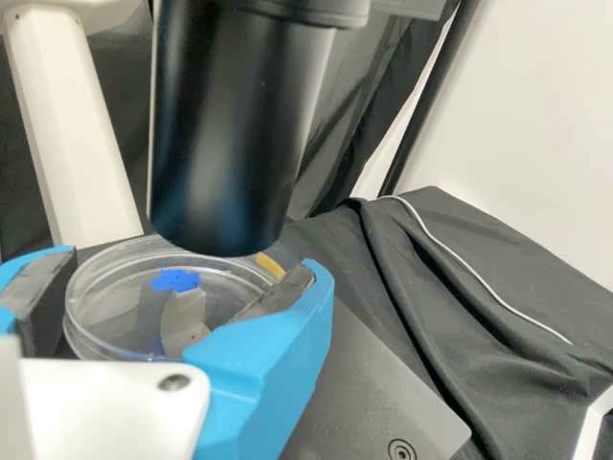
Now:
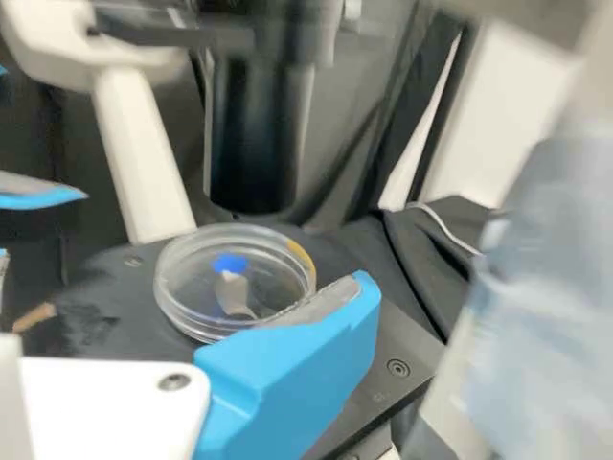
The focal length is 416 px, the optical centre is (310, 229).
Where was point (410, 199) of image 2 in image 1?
[385, 188]
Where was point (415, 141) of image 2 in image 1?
[395, 128]
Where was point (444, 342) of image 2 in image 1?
[421, 355]
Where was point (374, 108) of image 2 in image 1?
[356, 87]
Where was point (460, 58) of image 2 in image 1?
[451, 41]
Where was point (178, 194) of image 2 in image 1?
[118, 182]
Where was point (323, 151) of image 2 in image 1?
hidden
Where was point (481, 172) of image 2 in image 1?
[461, 165]
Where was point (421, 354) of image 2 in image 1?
[429, 426]
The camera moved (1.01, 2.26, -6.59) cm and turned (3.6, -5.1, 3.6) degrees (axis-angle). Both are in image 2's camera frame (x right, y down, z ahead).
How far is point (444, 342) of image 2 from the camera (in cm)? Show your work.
In image 1: (421, 355)
Lens distortion: small
Without the rotation = (421, 355) rotated by (-3.6, 5.1, -3.6) degrees = (474, 380)
Parallax in y = 380 − 342 = 38 px
Pixels from centre = 380 − 229 = 151 px
Depth = (focal length × move down − pixels from centre × move ahead) / parallax = (416 × 2.26 − 151 × (-6.59)) / 38 = (940.16 − (-995.09)) / 38 = 1935.25 / 38 = 50.9 cm
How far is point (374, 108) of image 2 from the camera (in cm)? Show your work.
In image 1: (356, 87)
Lens distortion: small
Without the rotation = (356, 87) rotated by (-3.6, 5.1, -3.6) degrees = (384, 110)
Parallax in x = 384 − 374 = 10 px
Pixels from centre = 384 − 310 = 74 px
Depth = (focal length × move right − pixels from centre × move ahead) / parallax = (416 × 1.01 − 74 × (-6.59)) / 10 = (420.16 − (-487.66)) / 10 = 907.82 / 10 = 90.8 cm
